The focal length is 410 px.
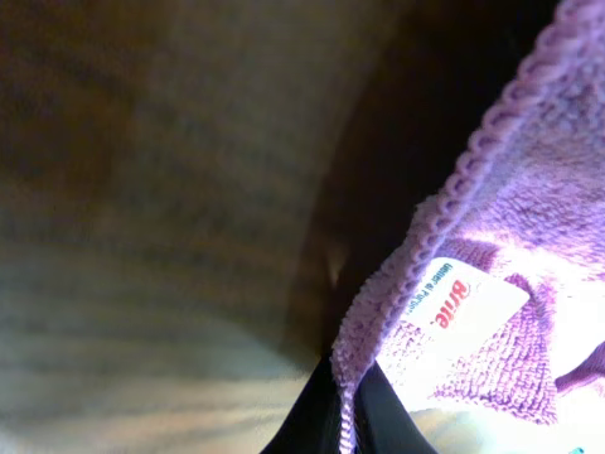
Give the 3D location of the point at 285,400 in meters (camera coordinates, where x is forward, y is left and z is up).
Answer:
(0.098, 0.004, -0.041)

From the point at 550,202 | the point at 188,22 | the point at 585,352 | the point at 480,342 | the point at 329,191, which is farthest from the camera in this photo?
the point at 585,352

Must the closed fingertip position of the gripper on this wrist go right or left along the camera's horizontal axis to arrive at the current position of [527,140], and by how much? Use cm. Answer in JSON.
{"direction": "right", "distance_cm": 3.6}

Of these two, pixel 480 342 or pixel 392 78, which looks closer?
pixel 392 78

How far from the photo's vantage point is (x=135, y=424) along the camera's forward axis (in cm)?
7.7

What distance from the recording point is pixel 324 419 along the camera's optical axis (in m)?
0.064

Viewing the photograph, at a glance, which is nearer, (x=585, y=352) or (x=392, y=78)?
(x=392, y=78)

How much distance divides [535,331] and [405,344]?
0.051 m

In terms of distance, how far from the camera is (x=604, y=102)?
74mm

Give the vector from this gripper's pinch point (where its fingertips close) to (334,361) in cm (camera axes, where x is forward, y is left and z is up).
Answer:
(-1.2, 0.1, 0.7)

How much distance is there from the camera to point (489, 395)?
12.0cm

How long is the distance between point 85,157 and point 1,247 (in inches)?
0.54

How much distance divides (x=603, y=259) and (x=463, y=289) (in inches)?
1.80

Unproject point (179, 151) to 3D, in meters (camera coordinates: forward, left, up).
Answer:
(0.047, 0.013, 0.008)

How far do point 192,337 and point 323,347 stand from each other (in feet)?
0.105

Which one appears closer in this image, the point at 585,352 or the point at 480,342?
the point at 480,342

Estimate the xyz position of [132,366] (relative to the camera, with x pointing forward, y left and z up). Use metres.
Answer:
(0.067, 0.027, -0.022)

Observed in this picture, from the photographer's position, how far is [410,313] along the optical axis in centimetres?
9.2

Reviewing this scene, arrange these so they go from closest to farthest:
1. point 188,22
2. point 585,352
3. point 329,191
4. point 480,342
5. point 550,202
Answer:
point 188,22 → point 329,191 → point 550,202 → point 480,342 → point 585,352

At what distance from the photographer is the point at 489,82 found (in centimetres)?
6.7

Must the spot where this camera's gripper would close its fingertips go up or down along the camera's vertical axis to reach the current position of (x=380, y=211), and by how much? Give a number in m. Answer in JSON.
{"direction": "up", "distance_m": 0.037}

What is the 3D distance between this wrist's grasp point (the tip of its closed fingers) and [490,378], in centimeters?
5.7

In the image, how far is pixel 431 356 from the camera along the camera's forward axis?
4.28 inches

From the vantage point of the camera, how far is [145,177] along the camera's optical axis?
0.154 feet

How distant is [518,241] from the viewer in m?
0.095

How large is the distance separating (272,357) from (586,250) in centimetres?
8.6
